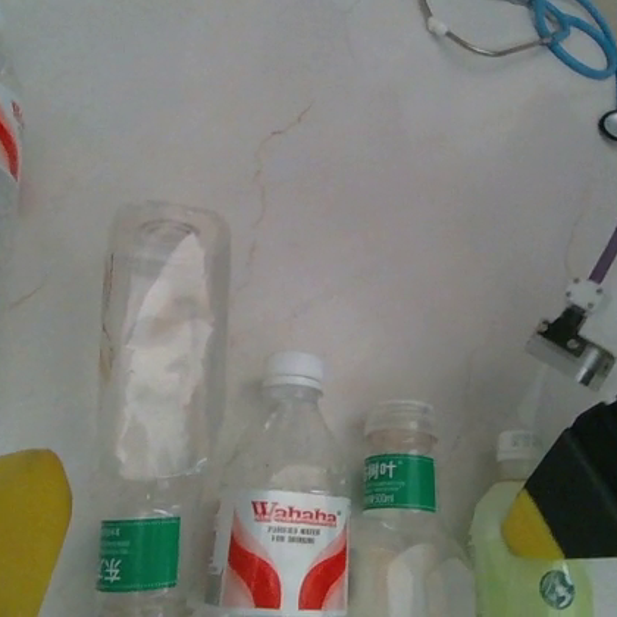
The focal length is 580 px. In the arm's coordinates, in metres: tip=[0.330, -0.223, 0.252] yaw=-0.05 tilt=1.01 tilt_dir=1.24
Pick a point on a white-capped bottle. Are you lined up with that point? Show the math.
White-capped bottle: at (281, 535)
Where the gripper would land if it went straight down: (184, 542)
Gap right in the picture ≈ 0.038 m
Gap up in the picture ≈ 0.003 m
Picture right, in the arm's axes = (cos(yaw), sin(yaw)) = (cos(-0.05), sin(-0.05)) = (0.999, -0.050)
Picture up, in the arm's axes = (-sin(yaw), cos(yaw)) = (0.050, 0.999)
Move = gap right * picture right + gap up * picture up = 0.038 * (0.999, -0.050) + 0.003 * (0.050, 0.999) = (0.038, 0.001) m
Goal = tip + move = (0.330, -0.223) + (0.038, 0.001) = (0.368, -0.222) m
Length of the move = sqrt(0.038^2 + 0.001^2) = 0.038 m
Lined up (within 0.02 m)? 0.038 >= 0.02, so no
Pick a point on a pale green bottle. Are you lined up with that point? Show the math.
Pale green bottle: at (516, 586)
Where the gripper would land if it went straight down: (184, 542)
Gap right in the picture ≈ 0.160 m
Gap up in the picture ≈ -0.019 m
Picture right, in the arm's axes = (cos(yaw), sin(yaw)) = (cos(-0.05), sin(-0.05)) = (0.999, -0.050)
Picture up, in the arm's axes = (-sin(yaw), cos(yaw)) = (0.050, 0.999)
Move = gap right * picture right + gap up * picture up = 0.160 * (0.999, -0.050) + (-0.019) * (0.050, 0.999) = (0.159, -0.027) m
Goal = tip + move = (0.330, -0.223) + (0.159, -0.027) = (0.489, -0.250) m
Length of the move = sqrt(0.159^2 + (-0.027)^2) = 0.161 m
Lined up (within 0.02 m)? 0.161 >= 0.02, so no
